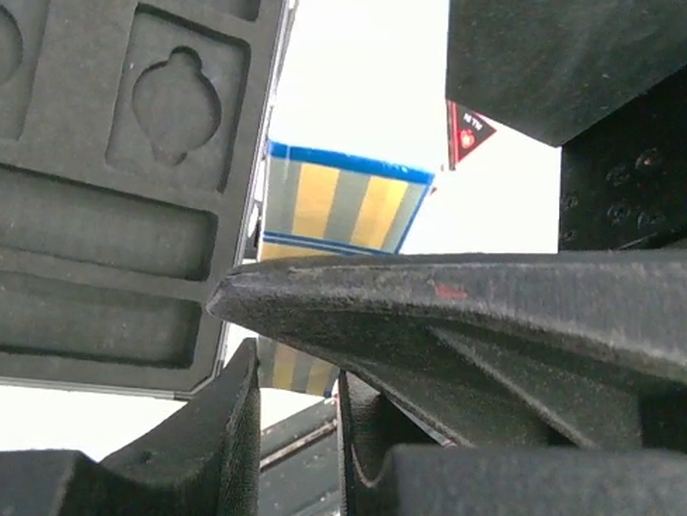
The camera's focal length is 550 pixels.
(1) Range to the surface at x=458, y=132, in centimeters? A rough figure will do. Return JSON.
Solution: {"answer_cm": 48}
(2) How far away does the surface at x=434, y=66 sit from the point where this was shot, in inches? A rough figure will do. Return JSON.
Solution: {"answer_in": 4}
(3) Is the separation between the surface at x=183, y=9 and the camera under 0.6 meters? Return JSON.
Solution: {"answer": true}
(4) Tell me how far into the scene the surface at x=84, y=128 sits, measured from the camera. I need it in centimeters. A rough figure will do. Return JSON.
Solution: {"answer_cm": 28}
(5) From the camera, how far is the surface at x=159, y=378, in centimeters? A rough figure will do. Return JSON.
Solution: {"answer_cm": 30}
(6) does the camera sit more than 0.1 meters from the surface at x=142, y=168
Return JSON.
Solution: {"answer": true}
